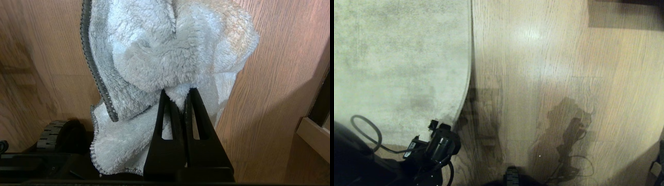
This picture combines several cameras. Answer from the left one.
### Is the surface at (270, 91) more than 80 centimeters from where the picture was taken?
no

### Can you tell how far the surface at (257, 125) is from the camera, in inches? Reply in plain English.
Measured from the camera, the surface at (257, 125) is 19.9 inches away.

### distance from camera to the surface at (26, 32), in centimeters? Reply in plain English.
The surface at (26, 32) sits 42.0 centimeters from the camera.

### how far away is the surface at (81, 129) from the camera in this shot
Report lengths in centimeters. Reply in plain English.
Measured from the camera, the surface at (81, 129) is 51.6 centimeters away.

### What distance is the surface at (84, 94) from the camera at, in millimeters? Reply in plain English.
The distance between the lens and the surface at (84, 94) is 487 millimeters.

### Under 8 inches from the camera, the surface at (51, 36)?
no

